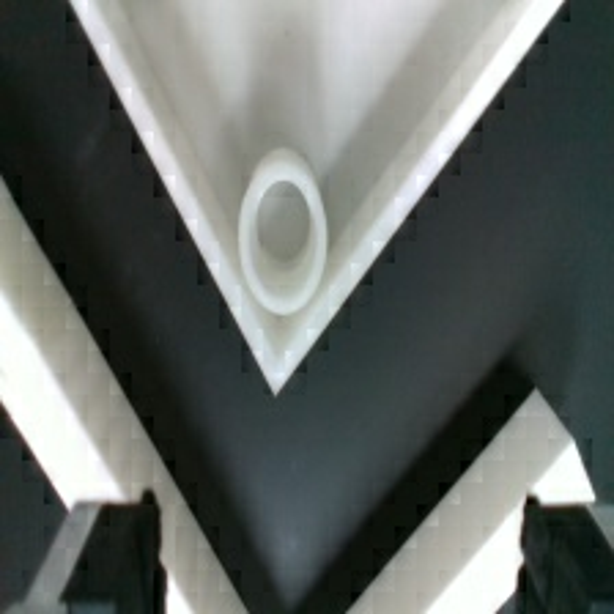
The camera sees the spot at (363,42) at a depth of 17.6cm.
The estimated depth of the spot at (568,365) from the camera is 20.5cm.
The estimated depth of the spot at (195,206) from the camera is 15.4cm.
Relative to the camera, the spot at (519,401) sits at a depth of 20.7cm.
